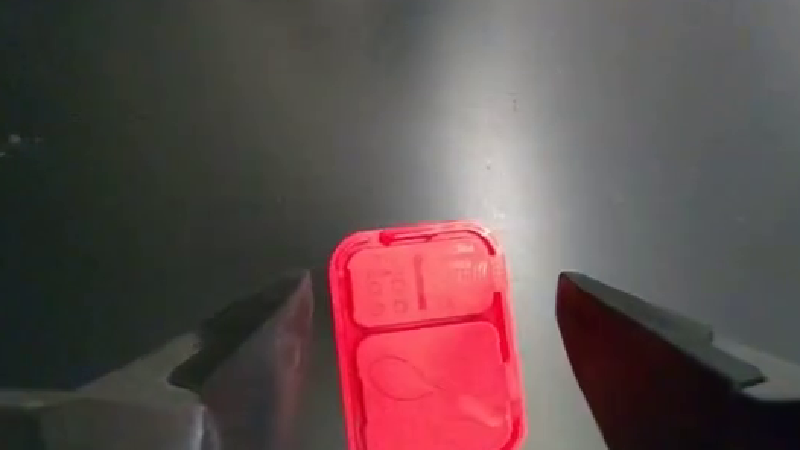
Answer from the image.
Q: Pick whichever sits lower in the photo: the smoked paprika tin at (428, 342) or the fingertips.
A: the smoked paprika tin at (428, 342)
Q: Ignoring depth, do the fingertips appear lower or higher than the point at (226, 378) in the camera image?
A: higher
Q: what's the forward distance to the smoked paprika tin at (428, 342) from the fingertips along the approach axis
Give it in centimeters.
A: approximately 0.8cm
